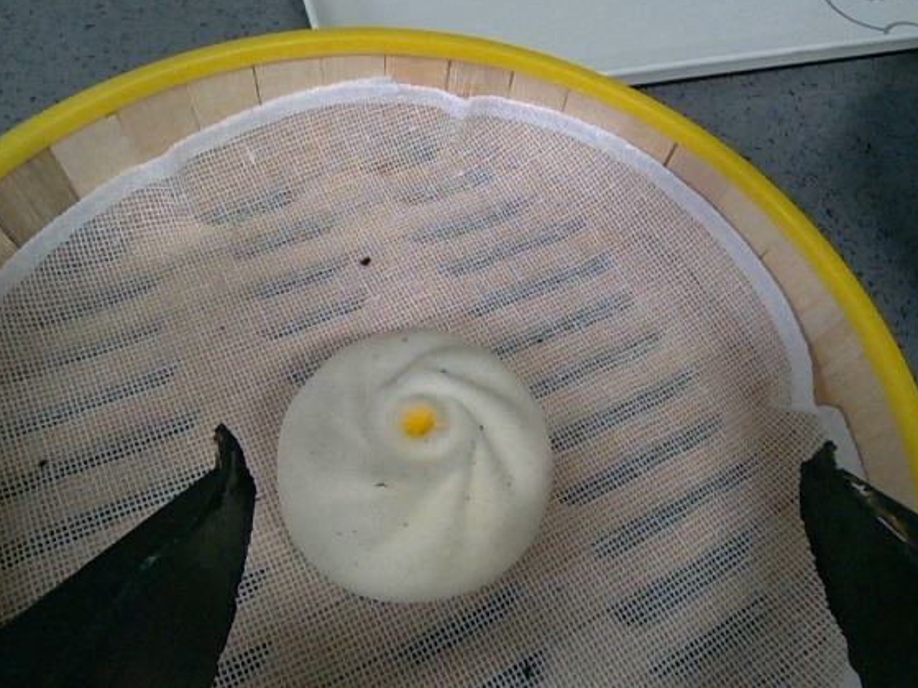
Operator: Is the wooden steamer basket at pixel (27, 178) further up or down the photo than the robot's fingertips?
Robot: up
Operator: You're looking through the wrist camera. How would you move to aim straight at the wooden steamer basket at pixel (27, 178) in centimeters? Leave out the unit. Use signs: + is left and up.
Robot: (10.6, 2.9)
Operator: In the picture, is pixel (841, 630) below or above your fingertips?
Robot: below
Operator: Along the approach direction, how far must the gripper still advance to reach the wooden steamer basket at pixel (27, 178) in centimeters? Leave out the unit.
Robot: 6.6
